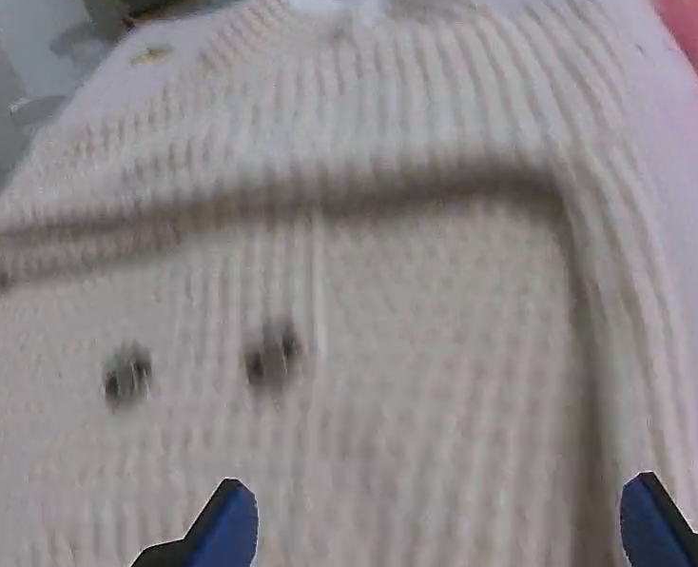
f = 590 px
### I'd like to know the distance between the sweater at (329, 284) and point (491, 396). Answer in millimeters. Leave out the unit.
89

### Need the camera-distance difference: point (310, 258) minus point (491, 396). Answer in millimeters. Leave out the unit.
68

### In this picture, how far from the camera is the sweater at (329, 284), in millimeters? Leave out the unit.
251

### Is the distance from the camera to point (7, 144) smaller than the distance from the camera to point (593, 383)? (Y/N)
N

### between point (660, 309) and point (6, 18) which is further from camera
point (6, 18)

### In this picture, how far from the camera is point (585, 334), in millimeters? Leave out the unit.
195

